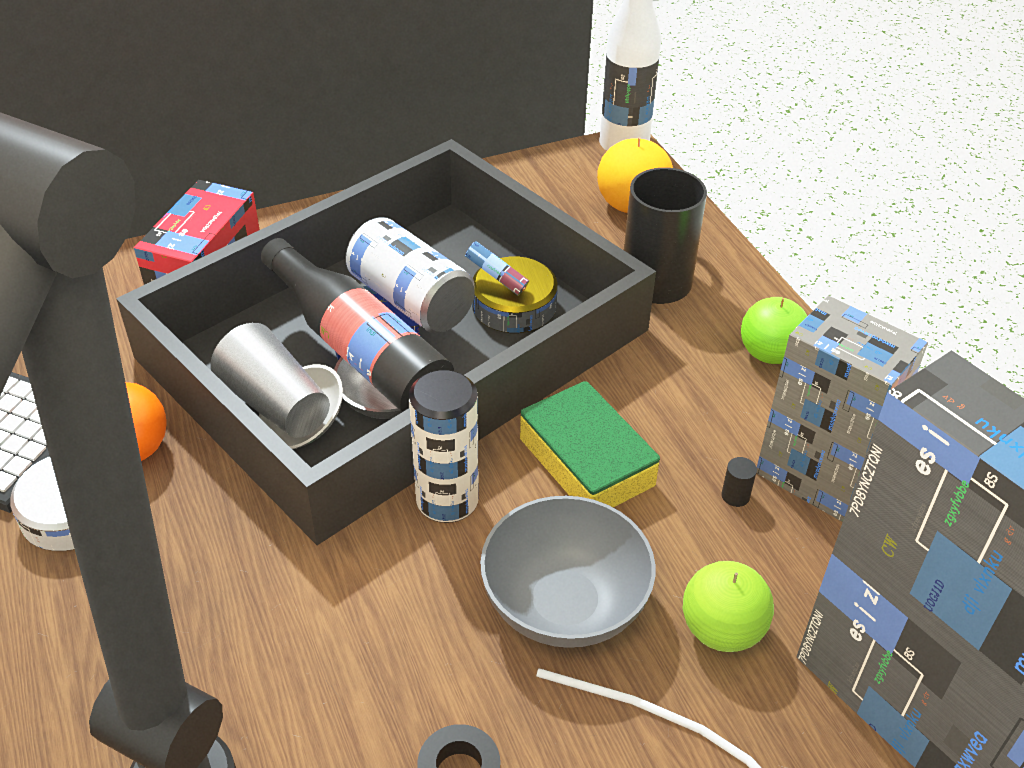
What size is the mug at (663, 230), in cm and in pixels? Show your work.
True span ≈ 13.5 cm
Opposite edges: (655, 303), (670, 168)
Span in pixels = √((670 − 655)² + (303 − 168)²) = 136 px
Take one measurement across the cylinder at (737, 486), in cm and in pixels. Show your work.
True span ≈ 4.2 cm
Opposite edges: (733, 505), (744, 458)
Span in pixels = √((744 − 733)² + (505 − 458)²) = 48 px
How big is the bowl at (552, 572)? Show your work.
True span ≈ 13.3 cm
Opposite edges: (481, 572), (654, 572)
Span in pixels = 654 − 481 = 173 px
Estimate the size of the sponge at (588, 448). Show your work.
True span ≈ 11.6 cm
Opposite edges: (544, 400), (633, 496)
Span in pixels = √((633 − 544)² + (496 − 400)²) = 131 px
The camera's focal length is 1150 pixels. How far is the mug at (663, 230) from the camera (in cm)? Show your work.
Depth = focal length × true span ÷ span in pixels = 1150 × 13.5 ÷ 136 = 114.2 cm
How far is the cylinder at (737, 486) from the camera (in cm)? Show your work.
Depth = focal length × true span ÷ span in pixels = 1150 × 4.2 ÷ 48 = 100.6 cm
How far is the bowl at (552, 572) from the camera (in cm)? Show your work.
Depth = focal length × true span ÷ span in pixels = 1150 × 13.3 ÷ 173 = 88.4 cm
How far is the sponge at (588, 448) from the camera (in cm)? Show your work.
Depth = focal length × true span ÷ span in pixels = 1150 × 11.6 ÷ 131 = 101.8 cm
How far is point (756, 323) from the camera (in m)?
1.079
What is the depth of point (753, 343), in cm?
108.4
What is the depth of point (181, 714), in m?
0.693
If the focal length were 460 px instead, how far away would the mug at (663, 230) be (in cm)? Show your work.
Depth = focal length × true span ÷ span in pixels = 460 × 13.5 ÷ 136 = 45.7 cm
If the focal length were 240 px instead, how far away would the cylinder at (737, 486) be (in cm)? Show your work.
Depth = focal length × true span ÷ span in pixels = 240 × 4.2 ÷ 48 = 21.0 cm
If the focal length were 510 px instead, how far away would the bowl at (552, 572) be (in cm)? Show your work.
Depth = focal length × true span ÷ span in pixels = 510 × 13.3 ÷ 173 = 39.2 cm
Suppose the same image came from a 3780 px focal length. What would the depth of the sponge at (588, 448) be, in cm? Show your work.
Depth = focal length × true span ÷ span in pixels = 3780 × 11.6 ÷ 131 = 334.7 cm
